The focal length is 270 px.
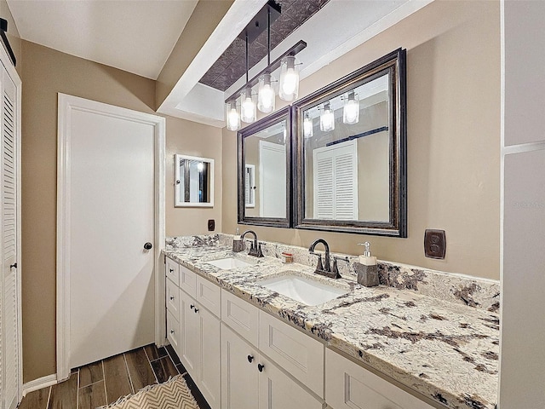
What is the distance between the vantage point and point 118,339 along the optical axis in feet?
6.96

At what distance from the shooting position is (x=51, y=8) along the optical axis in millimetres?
1479

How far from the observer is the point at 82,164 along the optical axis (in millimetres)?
1955

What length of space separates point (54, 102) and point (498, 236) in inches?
103

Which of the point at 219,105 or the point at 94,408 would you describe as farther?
the point at 219,105

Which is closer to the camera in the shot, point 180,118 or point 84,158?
point 84,158

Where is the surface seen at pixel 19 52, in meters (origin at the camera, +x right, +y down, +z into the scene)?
(-1.60, -0.96, 1.68)

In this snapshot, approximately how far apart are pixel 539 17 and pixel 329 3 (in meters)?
1.26

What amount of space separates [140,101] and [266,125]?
3.64 ft

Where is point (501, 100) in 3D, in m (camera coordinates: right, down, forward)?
(0.36, -0.17, 0.42)

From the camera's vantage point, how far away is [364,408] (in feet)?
2.23

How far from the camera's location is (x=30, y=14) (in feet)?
4.96

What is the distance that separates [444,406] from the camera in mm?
541

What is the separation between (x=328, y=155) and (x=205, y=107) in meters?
1.39

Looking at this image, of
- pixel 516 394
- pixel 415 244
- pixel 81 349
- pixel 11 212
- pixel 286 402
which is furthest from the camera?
pixel 81 349

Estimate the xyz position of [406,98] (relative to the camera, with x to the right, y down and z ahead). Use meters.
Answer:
(0.61, -0.48, 1.21)

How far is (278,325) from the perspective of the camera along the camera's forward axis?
0.97 metres

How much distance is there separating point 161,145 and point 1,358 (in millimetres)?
1659

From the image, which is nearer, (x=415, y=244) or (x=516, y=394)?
(x=516, y=394)

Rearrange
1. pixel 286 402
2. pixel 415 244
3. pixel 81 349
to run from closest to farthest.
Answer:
pixel 286 402, pixel 415 244, pixel 81 349

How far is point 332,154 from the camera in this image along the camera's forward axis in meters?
1.56

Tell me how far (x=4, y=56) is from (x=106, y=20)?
1.87 ft

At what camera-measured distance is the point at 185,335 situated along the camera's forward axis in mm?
1842
